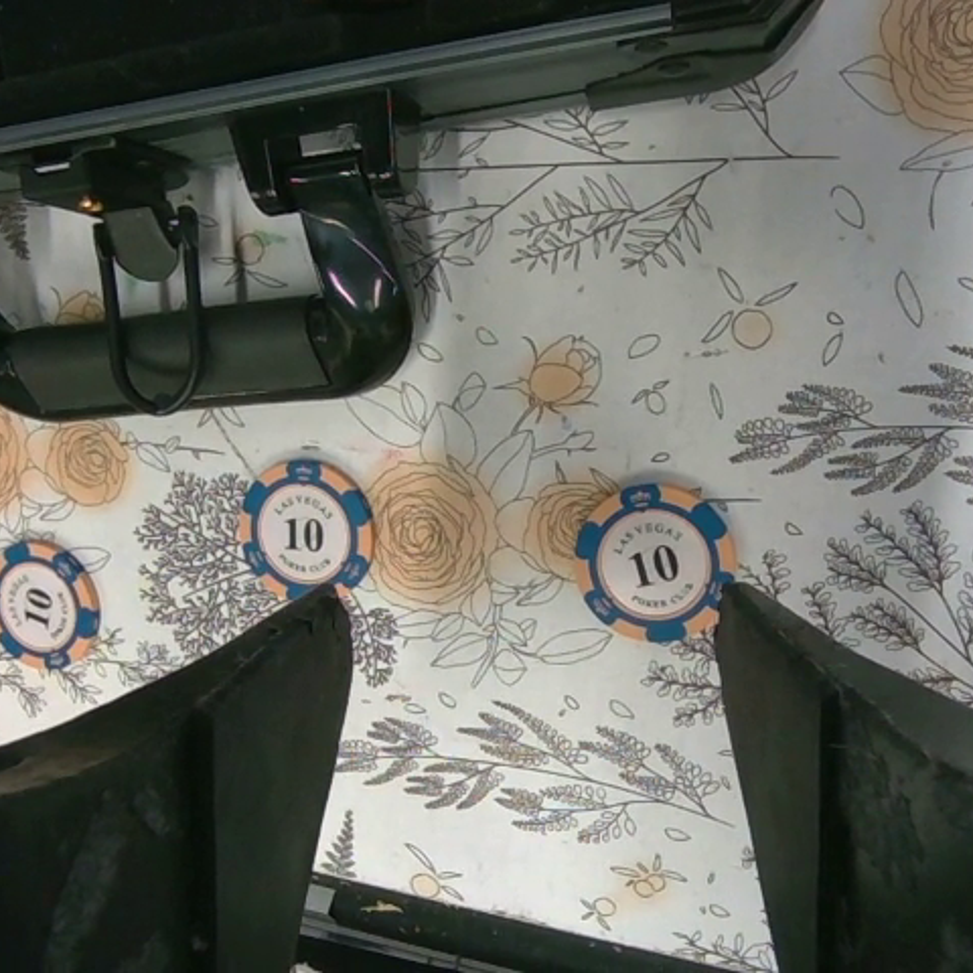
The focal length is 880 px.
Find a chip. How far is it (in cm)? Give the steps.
Position in the image: (43, 596)
Edge pixels: (12, 544), (72, 664)
Size in pixels = sqrt((72 - 12)^2 + (664 - 544)^2) = 134 px
Physical size ≈ 4.0 cm
Distance from the camera = focal length * physical size / size in pixels = 880 * 4.0 / 134 = 26.3 cm
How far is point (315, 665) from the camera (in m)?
0.12
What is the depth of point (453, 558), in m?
0.23
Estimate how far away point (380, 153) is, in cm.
17.4
